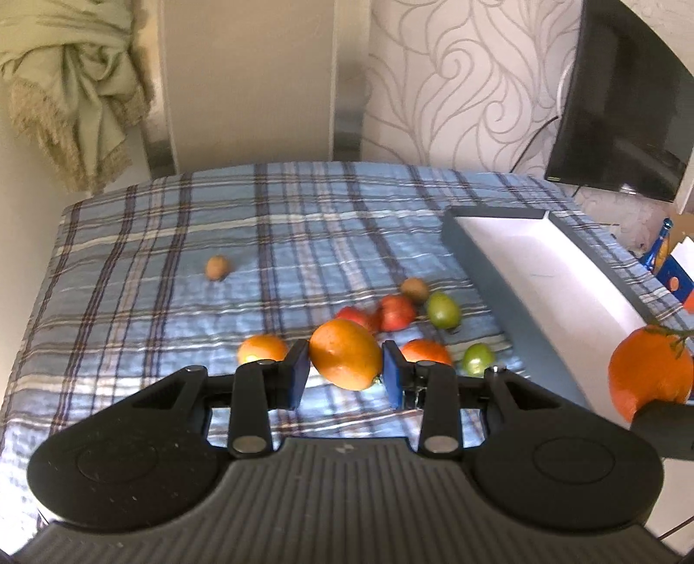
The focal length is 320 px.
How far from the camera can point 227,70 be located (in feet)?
1.389

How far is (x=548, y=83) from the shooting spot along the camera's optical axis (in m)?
0.555

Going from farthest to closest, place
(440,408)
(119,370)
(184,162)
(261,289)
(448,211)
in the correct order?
(184,162)
(448,211)
(261,289)
(119,370)
(440,408)

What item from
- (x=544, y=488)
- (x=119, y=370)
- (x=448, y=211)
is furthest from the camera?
(x=448, y=211)

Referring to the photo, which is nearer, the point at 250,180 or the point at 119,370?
the point at 119,370

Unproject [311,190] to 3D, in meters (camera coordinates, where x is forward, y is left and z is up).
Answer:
(0.428, 0.048, 0.110)

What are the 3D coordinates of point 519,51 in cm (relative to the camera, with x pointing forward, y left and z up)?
(50.4, -37.4, 47.5)

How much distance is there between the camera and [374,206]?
424 millimetres

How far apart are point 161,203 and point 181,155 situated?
6.64 inches

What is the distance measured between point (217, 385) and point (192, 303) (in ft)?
0.700

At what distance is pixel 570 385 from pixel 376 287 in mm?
191

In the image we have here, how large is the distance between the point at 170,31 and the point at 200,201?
303 mm

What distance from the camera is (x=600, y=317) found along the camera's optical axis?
273mm

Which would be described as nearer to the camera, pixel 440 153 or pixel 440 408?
pixel 440 408

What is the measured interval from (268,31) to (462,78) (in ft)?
1.260

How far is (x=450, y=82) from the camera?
0.544 metres

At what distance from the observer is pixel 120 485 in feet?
0.130

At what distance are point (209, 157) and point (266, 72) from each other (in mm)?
178

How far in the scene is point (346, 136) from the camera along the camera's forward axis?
1.741 ft

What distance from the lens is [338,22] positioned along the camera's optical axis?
0.398 m

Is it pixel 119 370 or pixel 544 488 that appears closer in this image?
pixel 544 488

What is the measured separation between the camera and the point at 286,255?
1.095 feet

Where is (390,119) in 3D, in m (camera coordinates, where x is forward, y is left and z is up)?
(0.582, -0.085, 0.299)
